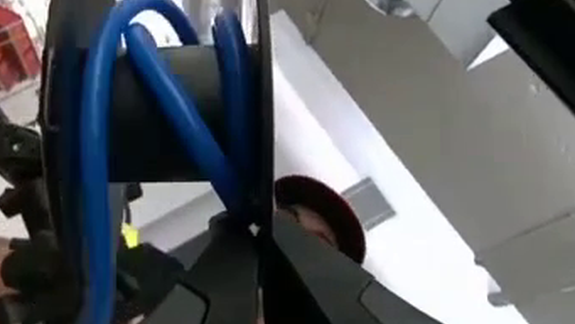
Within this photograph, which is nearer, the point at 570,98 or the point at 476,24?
the point at 570,98

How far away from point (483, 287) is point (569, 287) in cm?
57.3

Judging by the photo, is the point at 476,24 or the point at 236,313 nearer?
the point at 236,313

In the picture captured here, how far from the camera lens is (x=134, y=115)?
104mm

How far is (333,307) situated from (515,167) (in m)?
3.224

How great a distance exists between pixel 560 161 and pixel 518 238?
0.687 meters

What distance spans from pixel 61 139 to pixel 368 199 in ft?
12.149

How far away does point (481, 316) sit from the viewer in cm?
361.8

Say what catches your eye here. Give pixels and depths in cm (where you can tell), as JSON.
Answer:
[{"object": "blue cord", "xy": [186, 120]}, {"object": "reel", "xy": [147, 135], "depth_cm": 10.7}]

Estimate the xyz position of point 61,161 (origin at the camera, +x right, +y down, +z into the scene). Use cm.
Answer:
(-4.2, 0.0, 9.7)

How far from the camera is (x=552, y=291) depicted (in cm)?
331.9

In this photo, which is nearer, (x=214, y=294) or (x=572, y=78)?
(x=214, y=294)

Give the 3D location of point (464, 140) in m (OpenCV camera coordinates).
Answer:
(0.985, -0.124, 3.288)

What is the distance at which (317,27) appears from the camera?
392.2 centimetres

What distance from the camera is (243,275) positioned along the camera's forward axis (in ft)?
0.247

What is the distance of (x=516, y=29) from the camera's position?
0.520 m

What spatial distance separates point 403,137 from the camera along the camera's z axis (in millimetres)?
3756

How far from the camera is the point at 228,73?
104mm
